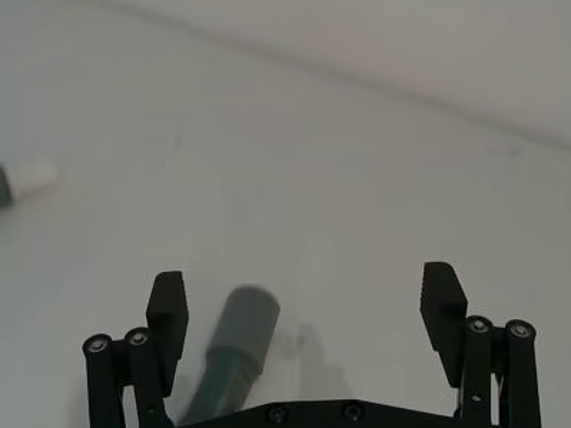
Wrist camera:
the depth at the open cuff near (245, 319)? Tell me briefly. Approximately 273mm.
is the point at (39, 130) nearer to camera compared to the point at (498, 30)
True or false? True.
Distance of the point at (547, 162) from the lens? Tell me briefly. Roughly 445mm from the viewpoint.
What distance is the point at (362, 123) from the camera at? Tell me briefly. 439mm from the camera.
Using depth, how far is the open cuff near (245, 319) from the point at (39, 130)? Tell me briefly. Estimated: 212mm.
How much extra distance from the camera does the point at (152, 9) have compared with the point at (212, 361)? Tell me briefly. Looks like 258mm.
